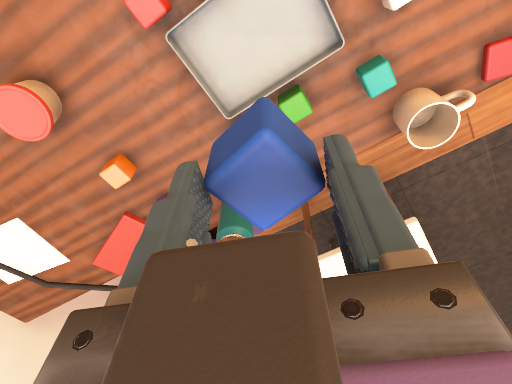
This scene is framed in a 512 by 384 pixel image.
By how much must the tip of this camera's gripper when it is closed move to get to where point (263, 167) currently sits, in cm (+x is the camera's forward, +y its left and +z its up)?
(-1.8, 0.1, 0.1)

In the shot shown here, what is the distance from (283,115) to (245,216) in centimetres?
5.5

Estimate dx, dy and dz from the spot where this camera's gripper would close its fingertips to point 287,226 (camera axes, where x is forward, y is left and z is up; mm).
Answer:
(1564, -167, -197)

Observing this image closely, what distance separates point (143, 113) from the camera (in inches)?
22.24

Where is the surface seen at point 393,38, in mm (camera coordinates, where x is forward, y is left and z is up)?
(491, -213, 238)

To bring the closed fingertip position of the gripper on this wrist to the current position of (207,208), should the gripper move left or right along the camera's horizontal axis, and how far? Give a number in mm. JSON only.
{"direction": "left", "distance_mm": 28}

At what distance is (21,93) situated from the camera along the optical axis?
0.484m

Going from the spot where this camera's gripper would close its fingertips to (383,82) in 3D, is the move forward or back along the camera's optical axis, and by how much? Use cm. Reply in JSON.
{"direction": "forward", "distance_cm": 33.0}

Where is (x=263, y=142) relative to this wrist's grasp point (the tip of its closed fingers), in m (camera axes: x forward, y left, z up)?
(-0.025, 0.001, 0.011)

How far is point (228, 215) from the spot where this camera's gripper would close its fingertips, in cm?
44.5

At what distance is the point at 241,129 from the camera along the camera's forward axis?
0.497 feet

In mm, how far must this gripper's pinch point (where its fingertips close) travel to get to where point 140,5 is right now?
395

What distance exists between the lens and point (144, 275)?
55 millimetres

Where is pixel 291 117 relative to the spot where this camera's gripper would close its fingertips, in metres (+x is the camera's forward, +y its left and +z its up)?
(0.364, -0.055, 0.113)

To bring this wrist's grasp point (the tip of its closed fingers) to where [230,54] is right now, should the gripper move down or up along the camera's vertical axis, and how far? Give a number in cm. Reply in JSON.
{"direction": "up", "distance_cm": 20.8}

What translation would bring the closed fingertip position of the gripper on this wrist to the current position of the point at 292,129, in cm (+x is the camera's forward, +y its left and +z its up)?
(0.0, -1.4, 2.1)

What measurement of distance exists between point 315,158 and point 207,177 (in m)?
0.054

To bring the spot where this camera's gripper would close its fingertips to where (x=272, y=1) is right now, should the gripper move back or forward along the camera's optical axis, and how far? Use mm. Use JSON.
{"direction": "forward", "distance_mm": 301}

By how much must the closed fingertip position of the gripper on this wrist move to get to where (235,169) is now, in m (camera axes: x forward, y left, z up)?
(-0.017, 0.013, 0.000)

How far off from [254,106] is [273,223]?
2.34 inches
